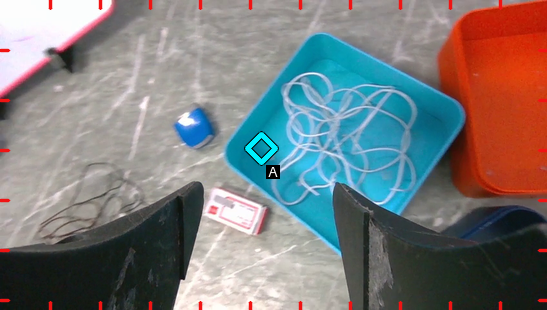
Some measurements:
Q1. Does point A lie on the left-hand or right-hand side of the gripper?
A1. Left

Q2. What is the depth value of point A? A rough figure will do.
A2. Roughly 0.36 m

